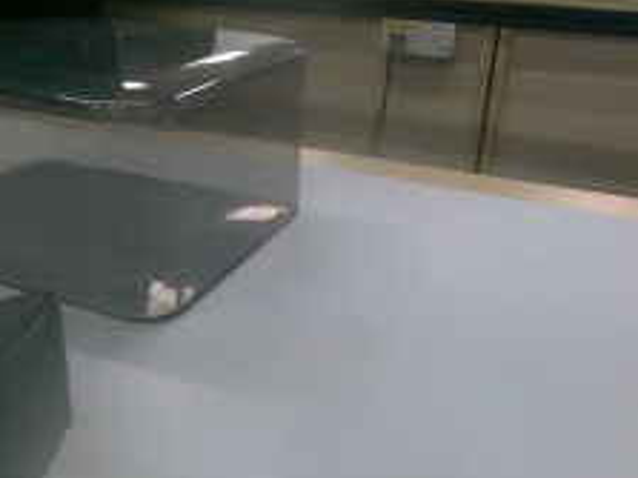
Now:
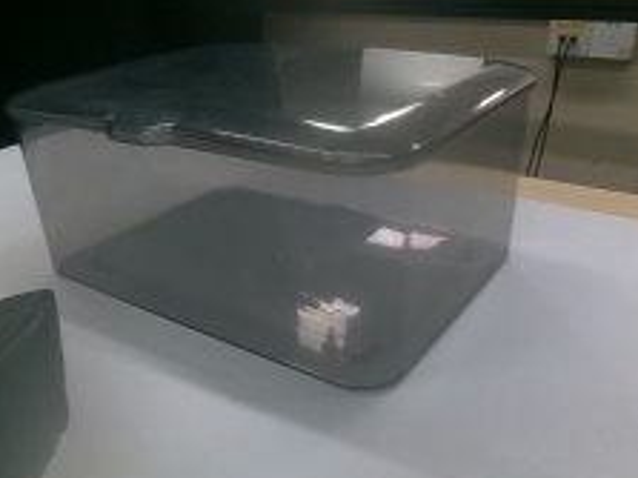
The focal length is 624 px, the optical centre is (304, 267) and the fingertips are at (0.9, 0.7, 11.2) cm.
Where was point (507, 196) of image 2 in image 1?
[293, 159]
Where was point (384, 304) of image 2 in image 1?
[167, 248]
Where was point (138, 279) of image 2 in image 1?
out of view
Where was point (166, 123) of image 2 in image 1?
out of view
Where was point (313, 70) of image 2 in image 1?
[103, 38]
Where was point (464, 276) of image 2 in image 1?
[251, 227]
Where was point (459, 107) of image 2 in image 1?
[227, 67]
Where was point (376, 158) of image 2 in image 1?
[140, 106]
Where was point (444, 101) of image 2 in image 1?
[214, 62]
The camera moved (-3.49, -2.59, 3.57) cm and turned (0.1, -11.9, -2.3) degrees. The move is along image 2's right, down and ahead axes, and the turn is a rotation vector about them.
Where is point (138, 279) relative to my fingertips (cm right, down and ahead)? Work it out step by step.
In image 1: out of view, so can't triangulate
Depth by eye ≈ 31.0 cm
Right of the camera = (x − centre x) × depth ÷ focal length = (138 − 304) × 31.0 ÷ 624 = -8.2 cm
Down from the camera = (y − centre y) × depth ÷ focal length = (279 − 267) × 31.0 ÷ 624 = 0.6 cm
Offset = (right, down, depth) − fingertips = (-8.2, 0.6, 31.0) − (0.9, 0.7, 11.2) = (-9.1, -0.1, 19.8) cm
Would closing now pinch that exact spot? no
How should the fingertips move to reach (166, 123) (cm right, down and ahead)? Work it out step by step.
In image 1: out of view, so can't triangulate
Depth by eye ≈ 25.2 cm
Right of the camera = (x − centre x) × depth ÷ focal length = (166 − 304) × 25.2 ÷ 624 = -5.6 cm
Down from the camera = (y − centre y) × depth ÷ focal length = (123 − 267) × 25.2 ÷ 624 = -5.8 cm
Offset = (right, down, depth) − fingertips = (-5.6, -5.8, 25.2) − (0.9, 0.7, 11.2) = (-6.5, -6.5, 14.0) cm
Would closing now pinch that exact spot? no
